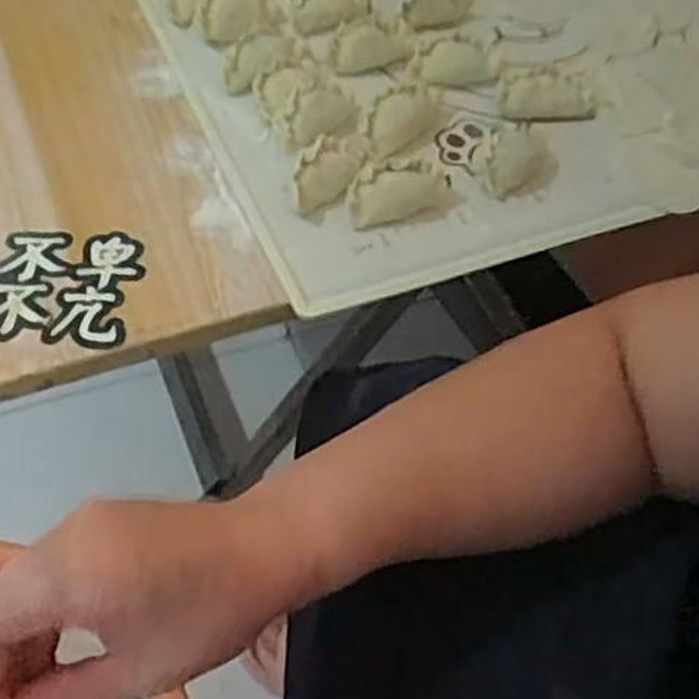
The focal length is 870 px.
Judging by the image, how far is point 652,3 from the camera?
24.57 inches

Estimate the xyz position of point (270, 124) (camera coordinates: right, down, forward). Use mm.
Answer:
(-46, -130, 502)

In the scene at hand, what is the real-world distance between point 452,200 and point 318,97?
98 millimetres

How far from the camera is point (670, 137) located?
20.93 inches

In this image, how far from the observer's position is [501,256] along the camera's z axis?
466 millimetres

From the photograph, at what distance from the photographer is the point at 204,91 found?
52.7 centimetres

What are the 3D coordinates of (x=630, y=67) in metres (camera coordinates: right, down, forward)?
(0.184, -0.185, 0.576)

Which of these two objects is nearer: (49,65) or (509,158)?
(509,158)

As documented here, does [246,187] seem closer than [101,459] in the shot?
Yes

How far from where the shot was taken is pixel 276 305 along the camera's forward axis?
438 mm

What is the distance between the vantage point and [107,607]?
0.28 m

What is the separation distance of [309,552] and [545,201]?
0.26 m

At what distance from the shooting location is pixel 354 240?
0.47 meters

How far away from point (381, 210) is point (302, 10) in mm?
181

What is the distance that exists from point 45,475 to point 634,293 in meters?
0.74

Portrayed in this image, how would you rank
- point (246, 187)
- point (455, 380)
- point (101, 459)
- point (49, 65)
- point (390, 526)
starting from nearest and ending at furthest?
point (390, 526) → point (455, 380) → point (246, 187) → point (49, 65) → point (101, 459)

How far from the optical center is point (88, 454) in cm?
95.6

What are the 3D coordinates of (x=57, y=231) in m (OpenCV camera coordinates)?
(-0.154, -0.062, 0.454)

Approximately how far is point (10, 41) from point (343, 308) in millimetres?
296

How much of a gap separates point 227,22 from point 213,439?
483 mm

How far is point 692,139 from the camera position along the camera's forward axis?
532mm

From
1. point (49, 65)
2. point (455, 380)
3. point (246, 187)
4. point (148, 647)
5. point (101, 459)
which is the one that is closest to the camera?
point (148, 647)
